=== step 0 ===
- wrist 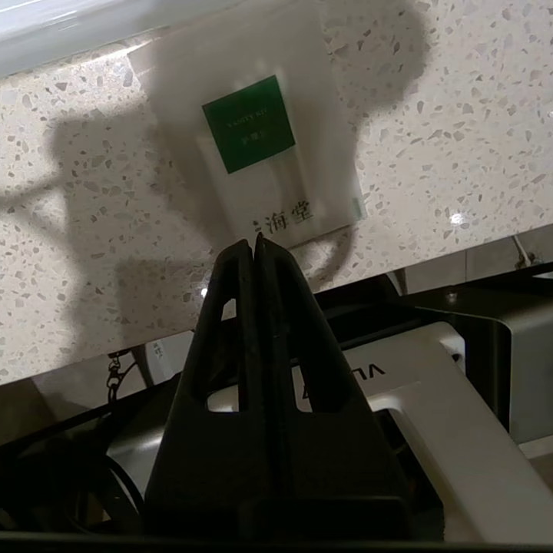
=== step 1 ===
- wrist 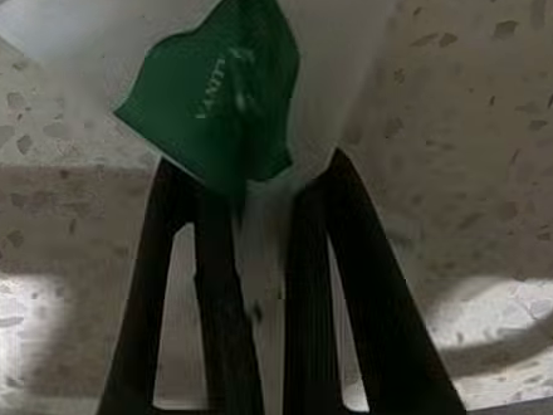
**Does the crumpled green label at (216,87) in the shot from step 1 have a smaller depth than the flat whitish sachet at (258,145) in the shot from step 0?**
Yes.

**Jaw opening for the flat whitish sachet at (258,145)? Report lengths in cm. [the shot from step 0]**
Approximately 2.9 cm.

